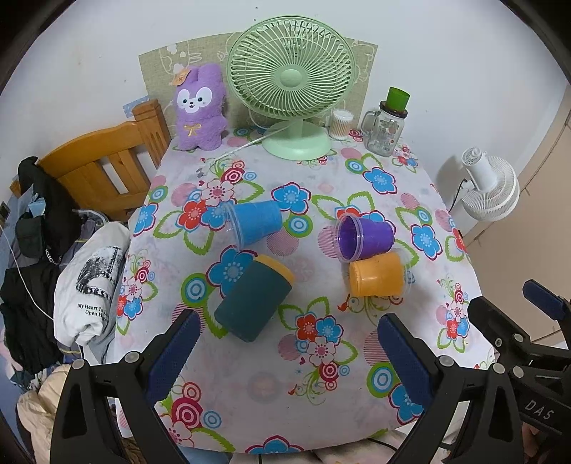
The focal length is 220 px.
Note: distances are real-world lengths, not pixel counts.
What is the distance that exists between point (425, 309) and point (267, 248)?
0.998 ft

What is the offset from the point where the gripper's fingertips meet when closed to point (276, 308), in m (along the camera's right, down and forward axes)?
(-0.015, 0.049, 0.165)

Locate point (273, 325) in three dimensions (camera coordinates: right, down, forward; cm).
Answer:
(-2.1, 11.4, 31.1)

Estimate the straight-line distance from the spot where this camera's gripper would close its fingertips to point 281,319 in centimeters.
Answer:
19.9

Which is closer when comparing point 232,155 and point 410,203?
point 410,203

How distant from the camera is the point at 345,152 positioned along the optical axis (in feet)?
1.718

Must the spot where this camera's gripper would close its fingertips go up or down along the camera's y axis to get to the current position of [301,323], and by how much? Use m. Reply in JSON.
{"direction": "down", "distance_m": 0.077}

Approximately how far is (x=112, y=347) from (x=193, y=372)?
0.332 metres

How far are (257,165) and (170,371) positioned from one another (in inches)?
18.64

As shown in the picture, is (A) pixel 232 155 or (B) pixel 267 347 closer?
(B) pixel 267 347

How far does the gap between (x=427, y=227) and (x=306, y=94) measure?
369 millimetres

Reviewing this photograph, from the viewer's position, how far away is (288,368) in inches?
11.02

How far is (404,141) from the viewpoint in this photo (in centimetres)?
59.3

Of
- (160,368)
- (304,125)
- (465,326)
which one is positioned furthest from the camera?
(304,125)

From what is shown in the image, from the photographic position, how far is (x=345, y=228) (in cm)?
37.0

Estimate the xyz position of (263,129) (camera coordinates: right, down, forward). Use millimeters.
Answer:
(-68, -340, 561)

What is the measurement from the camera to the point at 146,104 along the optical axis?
0.395 m

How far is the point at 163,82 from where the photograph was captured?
1.274 ft

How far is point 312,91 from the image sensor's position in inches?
12.08

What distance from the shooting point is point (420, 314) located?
0.321m

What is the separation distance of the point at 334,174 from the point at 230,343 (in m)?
0.408

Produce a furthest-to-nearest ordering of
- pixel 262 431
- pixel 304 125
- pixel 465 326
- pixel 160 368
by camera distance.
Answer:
pixel 304 125 → pixel 465 326 → pixel 262 431 → pixel 160 368

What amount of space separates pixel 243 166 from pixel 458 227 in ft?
4.810

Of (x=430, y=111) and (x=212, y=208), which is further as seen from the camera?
(x=430, y=111)

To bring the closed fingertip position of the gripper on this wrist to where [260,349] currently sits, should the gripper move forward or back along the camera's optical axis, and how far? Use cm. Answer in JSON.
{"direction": "forward", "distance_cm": 16.1}

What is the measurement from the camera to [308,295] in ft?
1.102

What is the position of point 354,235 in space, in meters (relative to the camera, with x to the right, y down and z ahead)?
(0.116, -0.023, 0.369)
